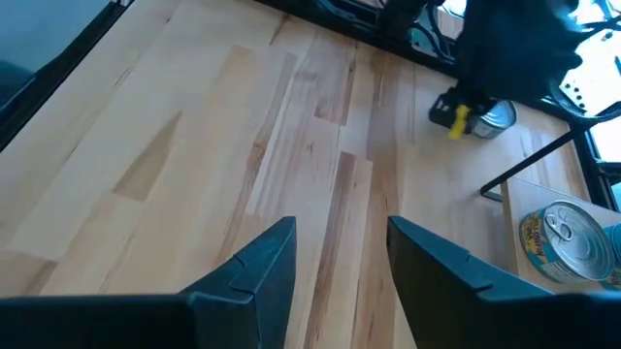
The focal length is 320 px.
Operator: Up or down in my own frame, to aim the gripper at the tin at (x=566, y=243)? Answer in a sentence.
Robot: In the gripper's frame, the vertical direction toward the tin at (x=566, y=243) is down.
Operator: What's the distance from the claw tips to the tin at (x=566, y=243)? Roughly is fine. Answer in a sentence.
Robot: The gap from the gripper tips to the tin at (x=566, y=243) is around 33 cm.
